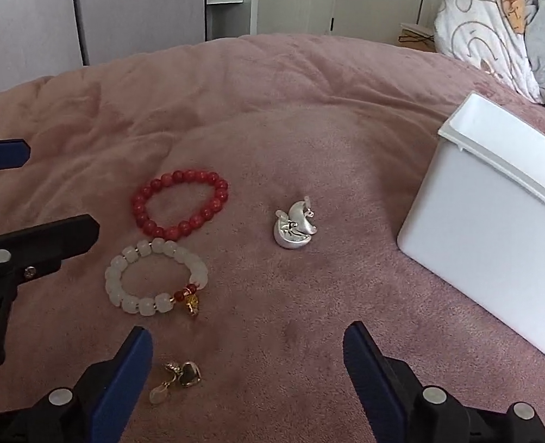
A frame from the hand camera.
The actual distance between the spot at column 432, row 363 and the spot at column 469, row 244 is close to 7.7 centimetres.
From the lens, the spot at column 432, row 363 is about 16.7 centimetres away.
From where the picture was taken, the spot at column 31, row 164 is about 24.6 centimetres away.
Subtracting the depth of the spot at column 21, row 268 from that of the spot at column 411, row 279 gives 12.2 centimetres.
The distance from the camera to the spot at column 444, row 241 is 19.9 centimetres.
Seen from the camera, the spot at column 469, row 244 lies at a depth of 18.6 centimetres.
